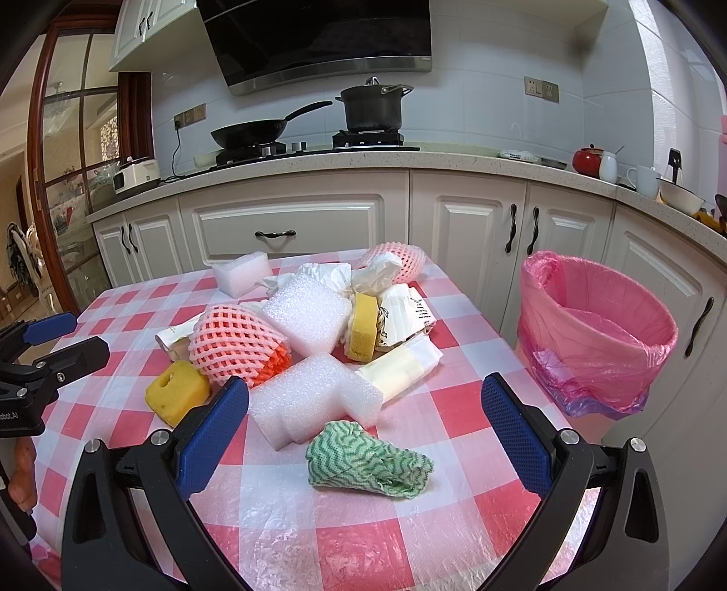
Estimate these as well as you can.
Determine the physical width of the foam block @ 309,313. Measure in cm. 7.7 cm.
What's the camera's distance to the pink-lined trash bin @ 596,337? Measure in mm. 196 mm.
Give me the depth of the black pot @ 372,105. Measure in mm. 720 mm.
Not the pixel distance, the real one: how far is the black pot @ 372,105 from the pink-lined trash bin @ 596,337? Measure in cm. 85.0 cm.
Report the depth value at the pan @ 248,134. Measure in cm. 80.4 cm.
